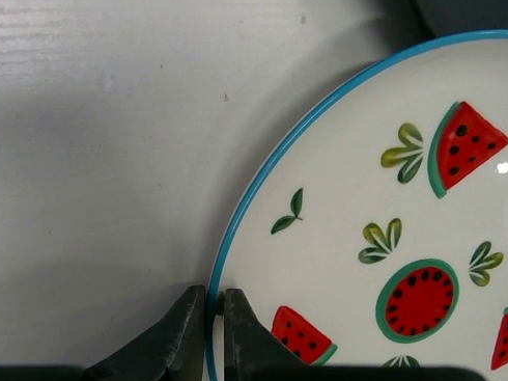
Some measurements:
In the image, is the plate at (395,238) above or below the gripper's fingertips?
above

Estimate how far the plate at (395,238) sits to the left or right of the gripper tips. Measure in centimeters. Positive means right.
7.0

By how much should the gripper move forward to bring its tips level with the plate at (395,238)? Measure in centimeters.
2.4

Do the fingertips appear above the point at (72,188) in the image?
no

